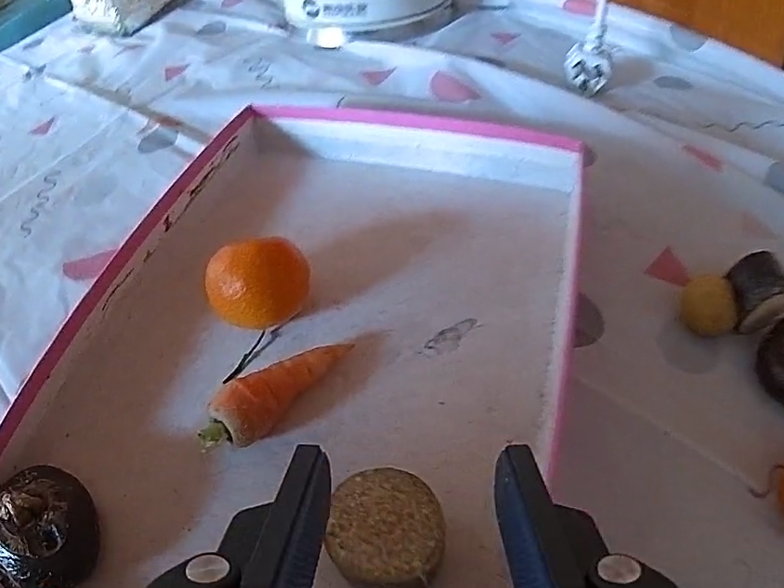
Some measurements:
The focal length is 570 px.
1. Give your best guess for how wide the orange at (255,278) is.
41 millimeters
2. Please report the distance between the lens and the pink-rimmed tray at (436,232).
266 millimeters
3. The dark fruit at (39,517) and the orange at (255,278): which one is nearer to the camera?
the dark fruit
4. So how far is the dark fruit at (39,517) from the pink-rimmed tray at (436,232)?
206 millimeters
